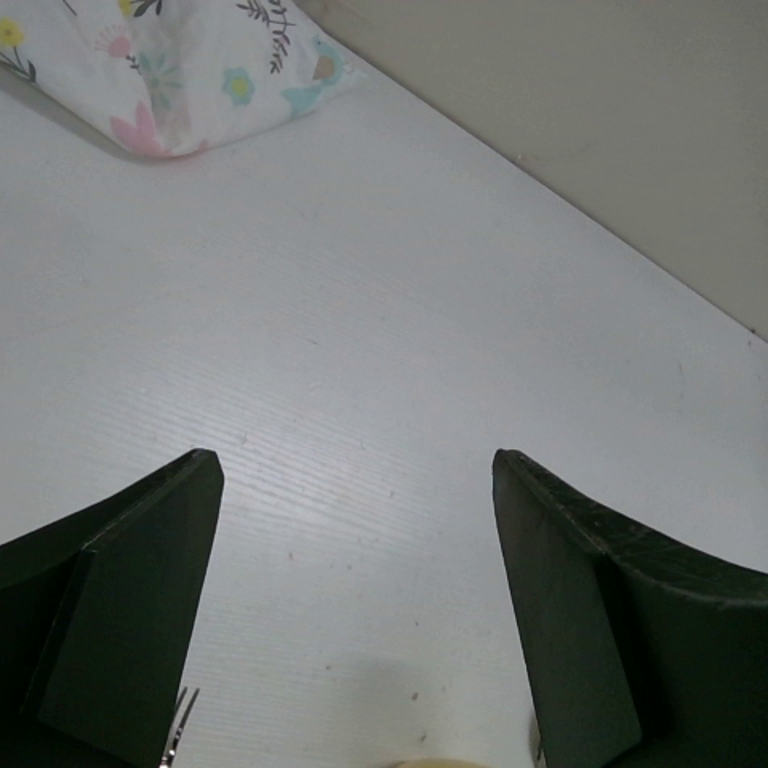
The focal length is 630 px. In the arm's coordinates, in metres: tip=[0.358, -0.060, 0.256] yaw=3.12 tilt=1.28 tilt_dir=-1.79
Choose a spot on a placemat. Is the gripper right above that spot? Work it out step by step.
Placemat: pixel (133, 64)
Going straight down, the gripper lands at: (130, 545)
Offset right in the picture ≈ -0.040 m
Offset up in the picture ≈ 0.283 m
Picture right, in the arm's axes = (cos(yaw), sin(yaw)) = (cos(3.12), sin(3.12)) = (-1.000, 0.022)
Picture up, in the arm's axes = (-sin(yaw), cos(yaw)) = (-0.022, -1.000)
Move = offset right · picture right + offset up · picture up = -0.040 · (-1.000, 0.022) + 0.283 · (-0.022, -1.000) = (0.034, -0.284) m
Goal = tip + move = (0.358, -0.060) + (0.034, -0.284) = (0.392, -0.344) m
Distance to move = √(0.034² + (-0.284)²) = 0.286 m
Lined up (within 0.02 m)? 0.286 ≥ 0.02, so no
